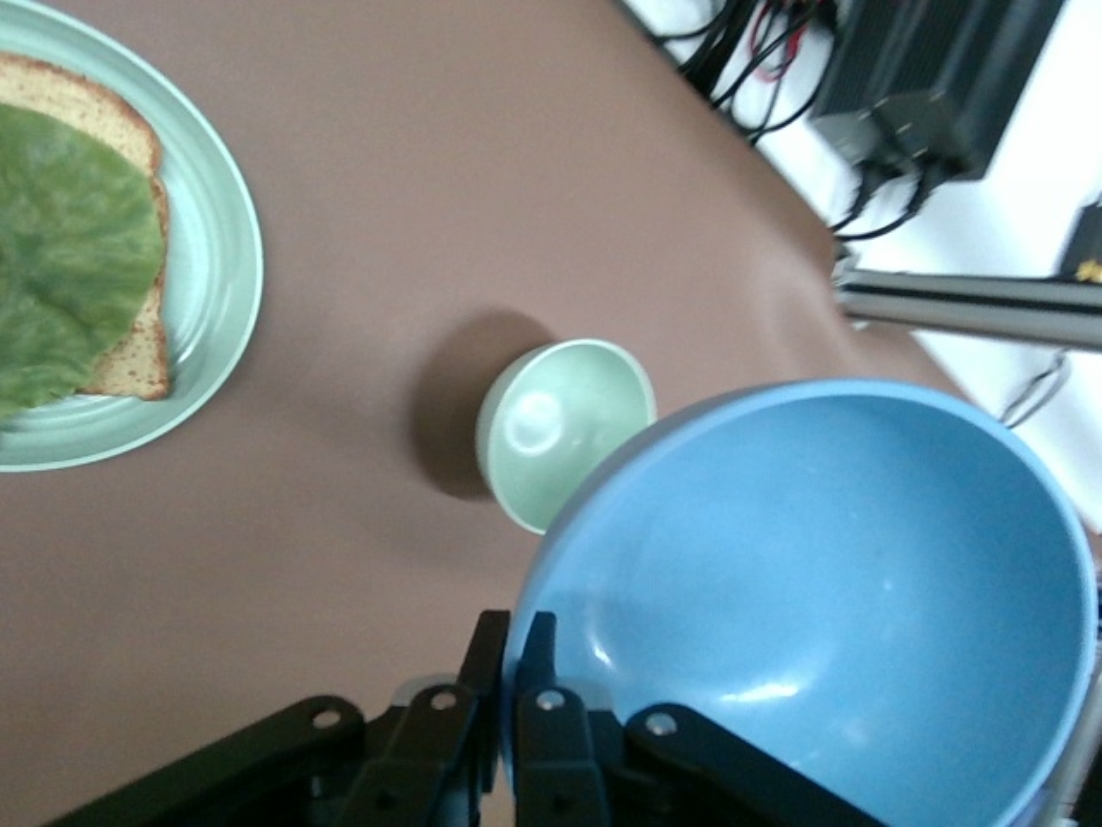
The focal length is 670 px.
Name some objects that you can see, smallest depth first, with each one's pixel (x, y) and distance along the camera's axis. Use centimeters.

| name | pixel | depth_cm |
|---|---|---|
| green lettuce leaf | [81, 242] | 29.1 |
| bread slice | [138, 366] | 32.0 |
| light green plate | [216, 261] | 34.3 |
| light green cup | [558, 410] | 48.3 |
| black power supply box | [908, 83] | 52.9 |

